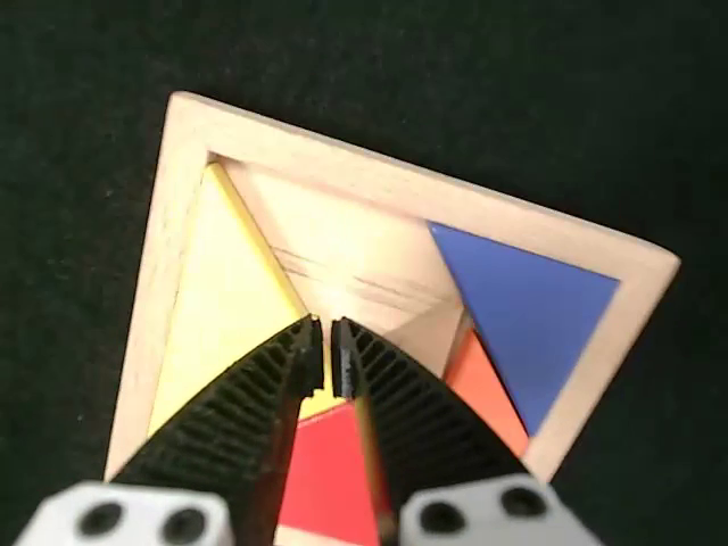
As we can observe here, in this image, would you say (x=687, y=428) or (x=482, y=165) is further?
(x=687, y=428)

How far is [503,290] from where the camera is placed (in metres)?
0.129

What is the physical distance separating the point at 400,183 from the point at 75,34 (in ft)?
0.268

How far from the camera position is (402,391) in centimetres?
10.2

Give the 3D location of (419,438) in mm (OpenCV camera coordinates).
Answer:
(11, 30, 91)

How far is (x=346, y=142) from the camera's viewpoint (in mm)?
123

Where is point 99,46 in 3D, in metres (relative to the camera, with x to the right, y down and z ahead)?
(-0.059, -0.050, 0.119)

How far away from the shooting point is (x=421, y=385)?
10.5 cm

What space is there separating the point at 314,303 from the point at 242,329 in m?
0.020

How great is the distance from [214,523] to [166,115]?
0.284ft

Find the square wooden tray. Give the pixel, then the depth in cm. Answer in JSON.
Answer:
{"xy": [398, 189], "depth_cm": 12.2}

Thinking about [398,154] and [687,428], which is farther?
[687,428]

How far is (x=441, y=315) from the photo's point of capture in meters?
0.137

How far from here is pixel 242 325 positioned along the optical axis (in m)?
0.138

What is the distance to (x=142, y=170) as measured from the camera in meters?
0.128

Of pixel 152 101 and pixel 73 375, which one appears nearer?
pixel 152 101

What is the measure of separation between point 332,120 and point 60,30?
0.065 m

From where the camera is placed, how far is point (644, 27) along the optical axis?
0.112 meters
